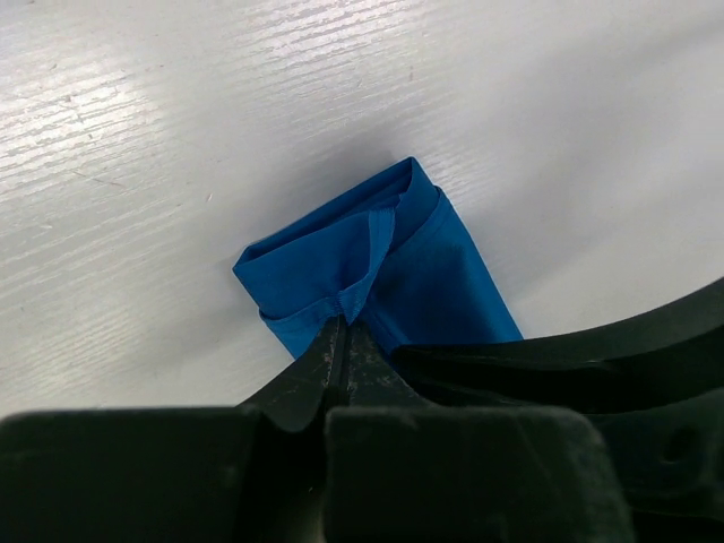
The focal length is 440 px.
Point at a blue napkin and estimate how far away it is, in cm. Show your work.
Pixel: (386, 257)
Edges: (287, 347), (473, 243)
Size in pixels = sqrt((473 - 287)**2 + (347 - 243)**2) = 213 px
True size ~ 8.5 cm
Depth = focal length * true size / size in pixels = 440 * 8.5 / 213 = 17.6 cm
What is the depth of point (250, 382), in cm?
18.5
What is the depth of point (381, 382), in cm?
8.8
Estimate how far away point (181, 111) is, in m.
0.143
